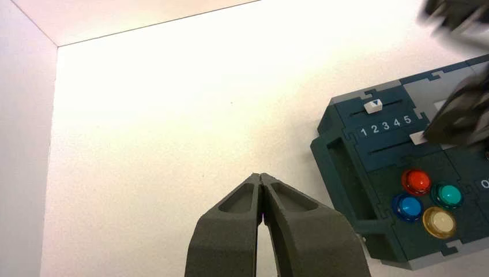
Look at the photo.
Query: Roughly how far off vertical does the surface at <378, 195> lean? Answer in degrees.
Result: around 89°
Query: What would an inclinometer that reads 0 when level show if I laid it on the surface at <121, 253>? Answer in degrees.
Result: around 0°
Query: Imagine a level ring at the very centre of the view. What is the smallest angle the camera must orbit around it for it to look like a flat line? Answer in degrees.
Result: around 68°
